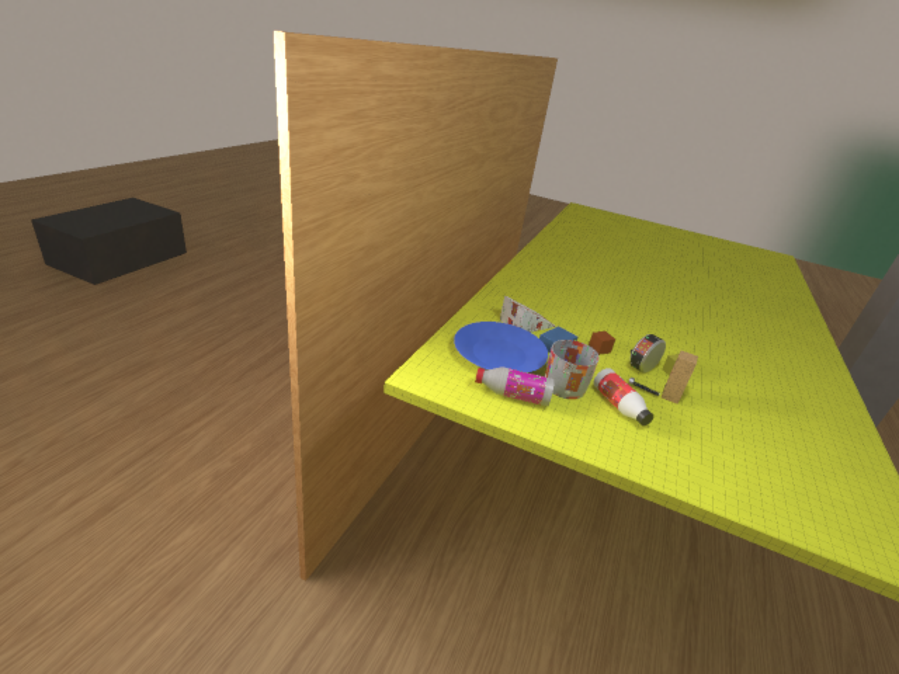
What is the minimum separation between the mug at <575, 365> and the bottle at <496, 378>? around 10mm
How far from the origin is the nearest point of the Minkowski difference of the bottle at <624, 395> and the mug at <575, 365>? around 10mm
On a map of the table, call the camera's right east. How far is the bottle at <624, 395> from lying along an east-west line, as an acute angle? around 68 deg
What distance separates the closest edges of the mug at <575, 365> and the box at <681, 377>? around 158mm
